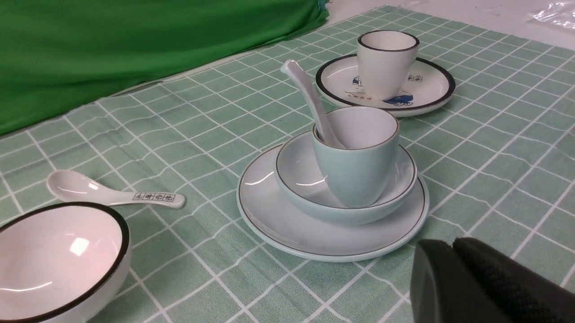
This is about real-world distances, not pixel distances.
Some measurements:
Q: Determine the distance from pixel (x=209, y=65) to pixel (x=284, y=289).
A: 47.3 centimetres.
Q: At what distance from the camera does pixel (x=292, y=237) appear?
A: 35.2 centimetres.
Q: Identify whichever of pixel (x=535, y=301) and pixel (x=546, y=16) lies farther from the camera.
A: Pixel (x=546, y=16).
Q: How far off is pixel (x=33, y=204) from whoever took this picture?
A: 41.2 centimetres.
Q: Measure how far pixel (x=33, y=204) and pixel (x=546, y=16) are from each other.
A: 97.5 centimetres.
Q: How far do you reckon pixel (x=292, y=237) is from pixel (x=29, y=216)?
A: 21.1 centimetres.
Q: Find the depth of pixel (x=29, y=216).
A: 32.2 centimetres.
